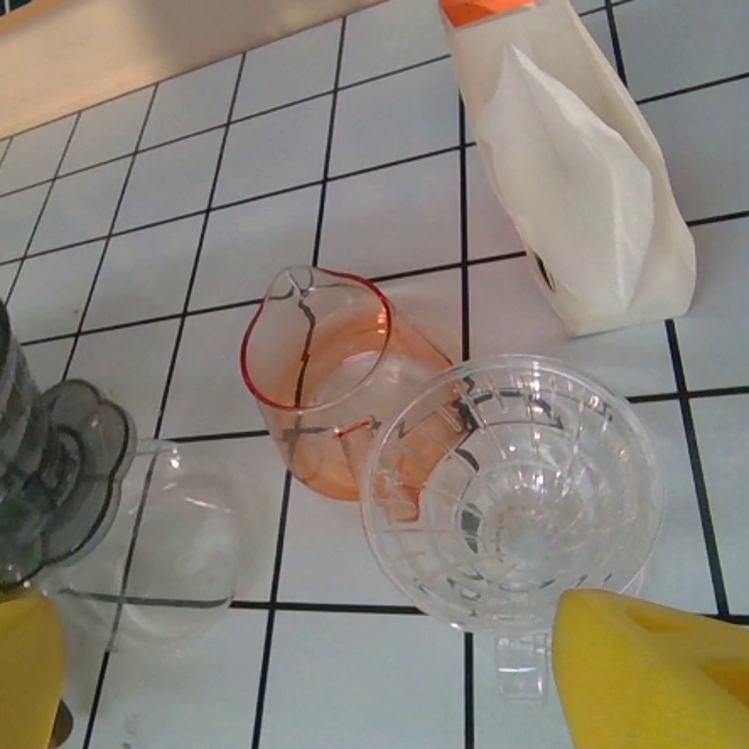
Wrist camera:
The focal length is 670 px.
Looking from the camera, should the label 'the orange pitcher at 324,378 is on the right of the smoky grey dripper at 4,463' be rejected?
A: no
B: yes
A
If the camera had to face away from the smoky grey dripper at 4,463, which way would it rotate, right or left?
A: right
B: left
A
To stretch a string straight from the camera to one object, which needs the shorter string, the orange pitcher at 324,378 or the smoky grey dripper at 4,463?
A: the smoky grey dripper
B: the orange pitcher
A
